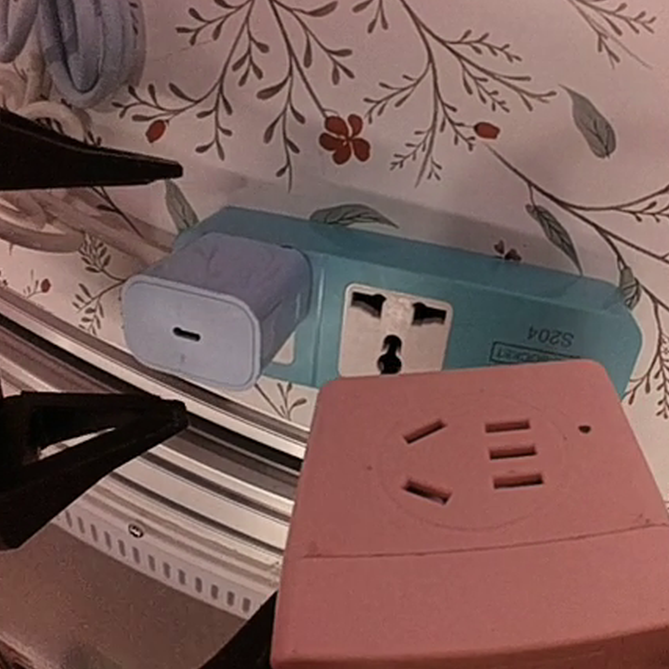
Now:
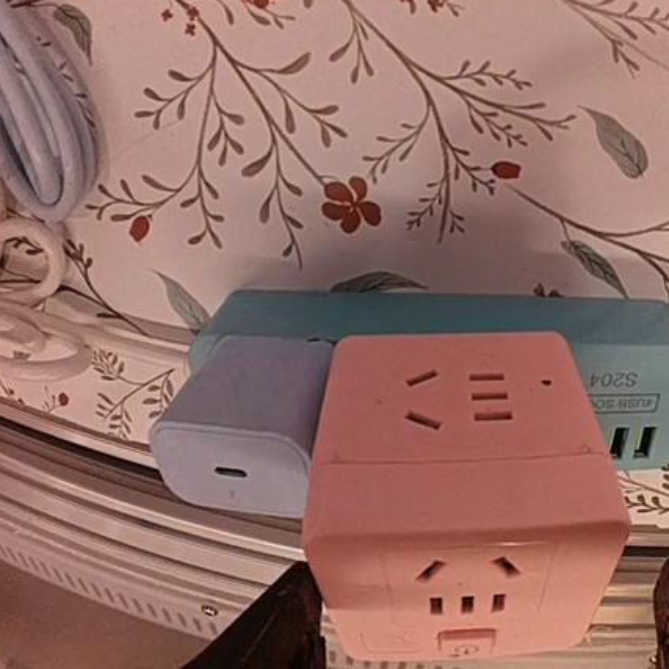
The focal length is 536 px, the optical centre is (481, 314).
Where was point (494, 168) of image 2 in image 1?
[476, 127]
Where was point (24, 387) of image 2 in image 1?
[11, 268]
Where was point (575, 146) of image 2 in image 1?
[552, 120]
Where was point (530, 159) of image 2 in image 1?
[509, 124]
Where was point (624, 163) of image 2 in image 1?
[594, 143]
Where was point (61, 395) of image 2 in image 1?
[45, 281]
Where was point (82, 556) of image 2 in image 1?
hidden
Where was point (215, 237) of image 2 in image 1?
[220, 149]
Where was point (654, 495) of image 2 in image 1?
hidden
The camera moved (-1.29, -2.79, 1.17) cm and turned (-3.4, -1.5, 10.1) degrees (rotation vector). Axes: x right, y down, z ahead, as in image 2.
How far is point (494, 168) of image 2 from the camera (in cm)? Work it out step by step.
Match in image 1: (476, 127)
Lens distortion: too large to triangulate
Estimated depth ≈ 15.4 cm
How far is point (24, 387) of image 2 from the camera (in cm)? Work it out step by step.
Match in image 1: (11, 268)
Lens distortion: too large to triangulate
Estimated depth ≈ 18.7 cm
